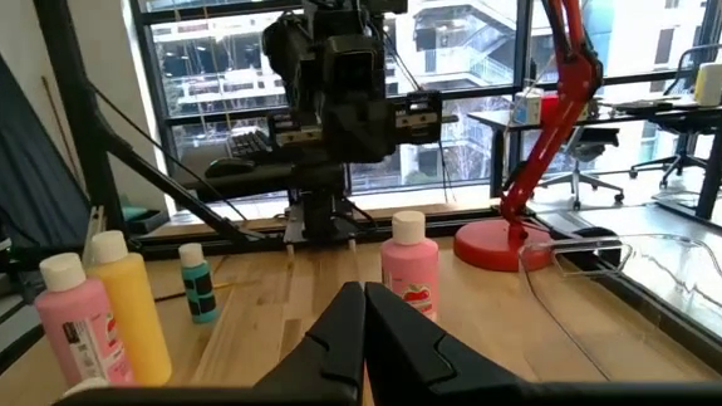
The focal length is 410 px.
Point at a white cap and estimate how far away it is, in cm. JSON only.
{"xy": [60, 268], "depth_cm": 31.5}
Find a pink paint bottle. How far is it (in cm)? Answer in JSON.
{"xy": [409, 250], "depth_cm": 34.2}
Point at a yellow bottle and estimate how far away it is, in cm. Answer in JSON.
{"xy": [118, 265], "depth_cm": 36.6}
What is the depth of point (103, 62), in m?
3.17
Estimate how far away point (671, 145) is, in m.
3.32
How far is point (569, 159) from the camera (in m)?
3.25
